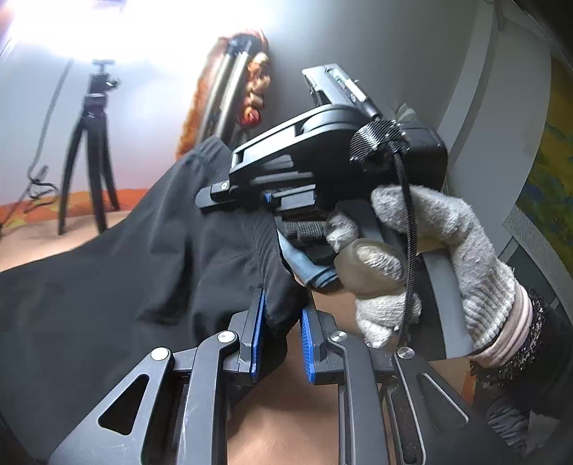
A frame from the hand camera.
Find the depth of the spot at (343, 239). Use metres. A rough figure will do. Around 0.12 metres.
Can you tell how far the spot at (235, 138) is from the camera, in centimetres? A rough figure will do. Around 31 centimetres.
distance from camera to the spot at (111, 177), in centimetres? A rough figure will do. Around 23 centimetres.
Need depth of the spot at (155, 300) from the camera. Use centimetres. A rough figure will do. Around 15 centimetres.
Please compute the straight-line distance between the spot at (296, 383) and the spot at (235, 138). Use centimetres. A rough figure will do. Around 33 centimetres.
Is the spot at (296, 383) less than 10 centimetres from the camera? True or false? False.
